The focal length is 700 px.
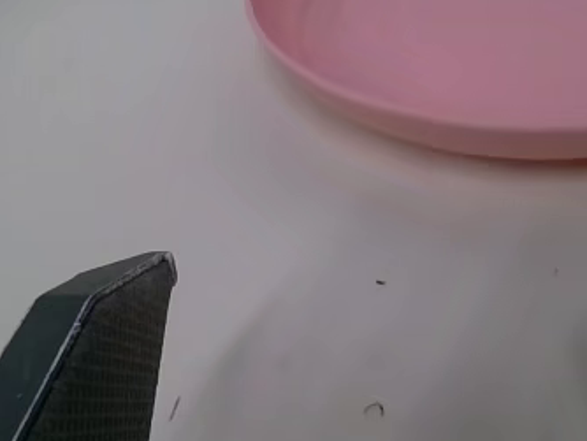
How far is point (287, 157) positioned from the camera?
0.21 metres

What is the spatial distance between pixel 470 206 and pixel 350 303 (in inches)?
1.72

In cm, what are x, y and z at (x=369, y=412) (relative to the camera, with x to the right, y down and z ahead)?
(1.6, 4.1, 14.6)

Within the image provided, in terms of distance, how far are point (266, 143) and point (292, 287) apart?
60 millimetres

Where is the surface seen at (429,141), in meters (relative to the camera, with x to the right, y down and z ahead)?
(0.035, -0.020, 0.180)

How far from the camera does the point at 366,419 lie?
0.14m

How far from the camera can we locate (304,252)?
182mm

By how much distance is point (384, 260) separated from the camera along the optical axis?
17.5cm

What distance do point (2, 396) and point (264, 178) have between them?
0.14 metres

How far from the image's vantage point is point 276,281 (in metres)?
0.18

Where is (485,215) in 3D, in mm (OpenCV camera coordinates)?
(50, -1, 180)

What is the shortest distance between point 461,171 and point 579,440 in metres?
0.08

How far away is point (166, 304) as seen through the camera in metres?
0.10

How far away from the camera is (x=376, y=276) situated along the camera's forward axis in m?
0.17

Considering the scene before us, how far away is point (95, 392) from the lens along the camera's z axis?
0.07 meters

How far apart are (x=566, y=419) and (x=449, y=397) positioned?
0.02 m

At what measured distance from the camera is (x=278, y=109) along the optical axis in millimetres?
230
